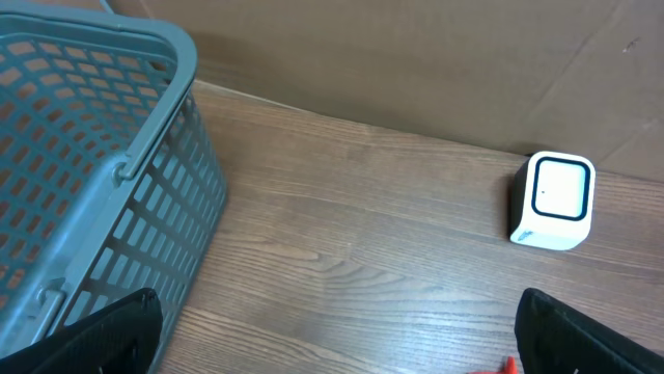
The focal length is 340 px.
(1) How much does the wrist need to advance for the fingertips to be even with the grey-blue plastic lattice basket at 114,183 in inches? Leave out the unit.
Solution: 7.0
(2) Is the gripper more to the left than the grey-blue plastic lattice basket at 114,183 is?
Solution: nope
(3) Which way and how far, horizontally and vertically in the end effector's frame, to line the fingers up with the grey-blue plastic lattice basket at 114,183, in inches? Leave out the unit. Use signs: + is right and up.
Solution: [-7.1, -1.8]
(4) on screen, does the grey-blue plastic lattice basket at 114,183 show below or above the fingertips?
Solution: above
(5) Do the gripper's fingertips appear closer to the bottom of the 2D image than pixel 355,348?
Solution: nope
